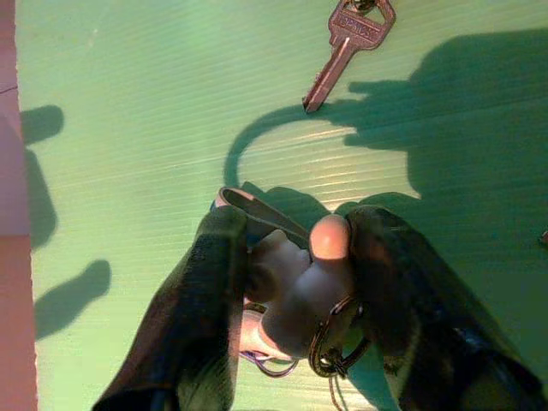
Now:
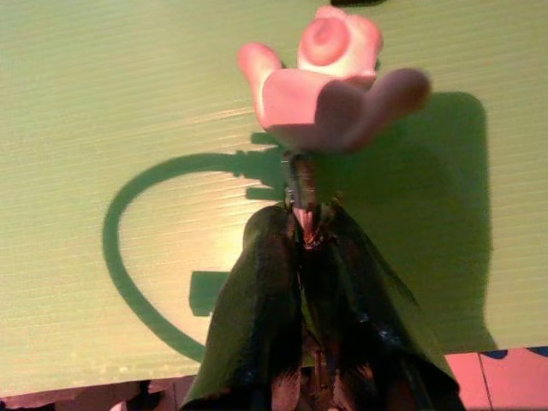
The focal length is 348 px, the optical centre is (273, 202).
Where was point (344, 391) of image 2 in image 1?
on the gripper
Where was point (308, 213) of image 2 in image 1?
moved
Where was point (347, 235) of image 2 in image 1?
on the gripper
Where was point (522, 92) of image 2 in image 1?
out of view
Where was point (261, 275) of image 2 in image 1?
on the gripper
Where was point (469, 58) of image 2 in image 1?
out of view
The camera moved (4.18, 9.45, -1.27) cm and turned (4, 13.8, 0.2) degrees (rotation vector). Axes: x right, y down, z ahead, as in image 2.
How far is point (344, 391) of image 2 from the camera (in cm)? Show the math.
Same point in image 1: it moves with the camera, so can't triangulate
Estimated depth ≈ 6.6 cm
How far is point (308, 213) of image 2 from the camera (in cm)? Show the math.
Same point in image 1: it moved, so can't triangulate
Estimated depth ≈ 8.7 cm
